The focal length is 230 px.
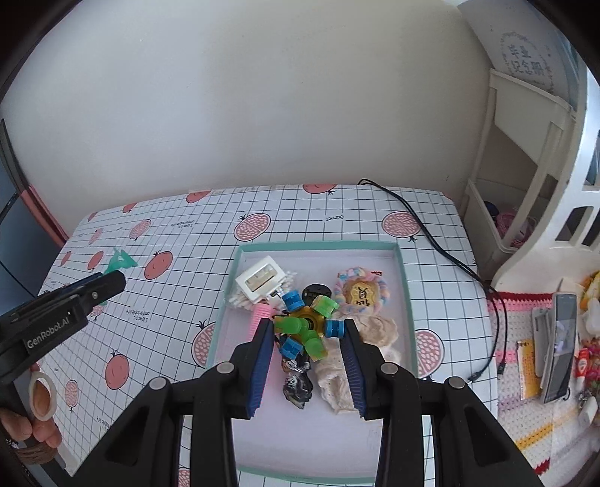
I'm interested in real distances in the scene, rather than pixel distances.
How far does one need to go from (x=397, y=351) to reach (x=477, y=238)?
0.343 m

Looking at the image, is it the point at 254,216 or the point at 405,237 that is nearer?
the point at 405,237

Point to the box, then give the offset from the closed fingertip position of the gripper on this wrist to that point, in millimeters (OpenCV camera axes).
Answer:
(400,277), offset (125, -19, 157)

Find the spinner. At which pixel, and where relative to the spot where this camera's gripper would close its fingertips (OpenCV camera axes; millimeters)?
(306, 328), offset (0, 1, 2)

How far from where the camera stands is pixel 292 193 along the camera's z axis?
44.2 cm

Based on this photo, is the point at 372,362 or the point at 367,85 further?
the point at 367,85

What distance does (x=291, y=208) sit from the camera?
0.418 meters

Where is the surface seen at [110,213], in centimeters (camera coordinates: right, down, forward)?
(-65.9, -17.5, 56.3)

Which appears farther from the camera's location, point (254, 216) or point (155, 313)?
point (254, 216)

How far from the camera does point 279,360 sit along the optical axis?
0.833ft

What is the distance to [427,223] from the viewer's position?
0.357m

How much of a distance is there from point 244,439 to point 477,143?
66.2 cm

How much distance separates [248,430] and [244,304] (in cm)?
15.5

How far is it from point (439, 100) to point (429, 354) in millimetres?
456

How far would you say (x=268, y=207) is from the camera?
429mm

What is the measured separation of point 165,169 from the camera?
54.0 cm

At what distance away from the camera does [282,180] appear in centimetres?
54.0

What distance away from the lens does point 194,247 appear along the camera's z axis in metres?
0.392

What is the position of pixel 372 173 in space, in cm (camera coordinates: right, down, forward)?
(15.5, -20.9, 48.5)
